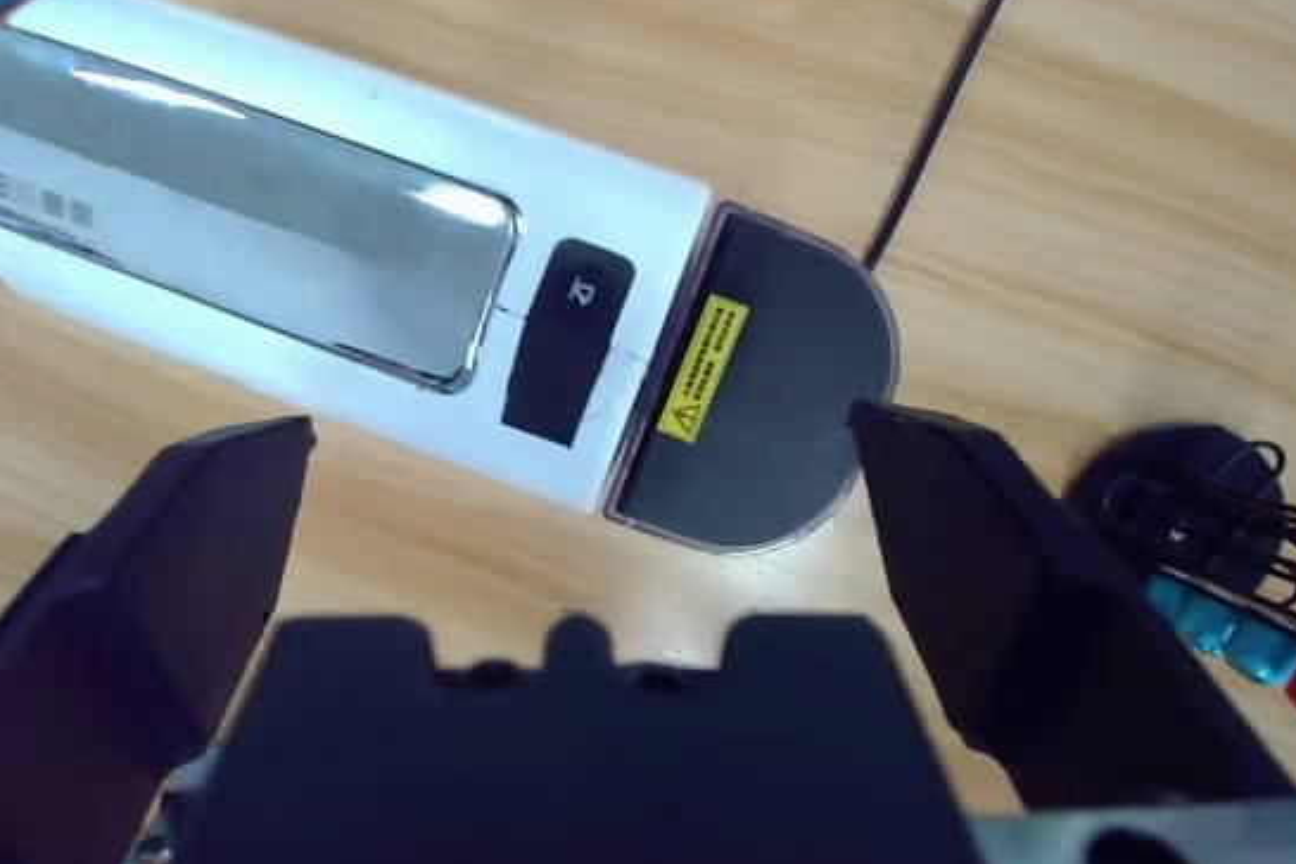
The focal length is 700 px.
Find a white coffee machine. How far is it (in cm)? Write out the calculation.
Location: (286, 236)
Edges: (330, 416), (443, 93)
Size in the image = sqrt((443 - 330)**2 + (416 - 93)**2) = 342 px
Actual size ~ 9.1 cm
Depth = focal length * actual size / size in the image = 700 * 9.1 / 342 = 18.6 cm
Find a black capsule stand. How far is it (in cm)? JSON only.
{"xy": [1209, 542], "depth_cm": 32.9}
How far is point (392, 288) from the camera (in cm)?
17.2
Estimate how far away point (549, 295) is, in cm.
16.6
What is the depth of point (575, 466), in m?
0.179
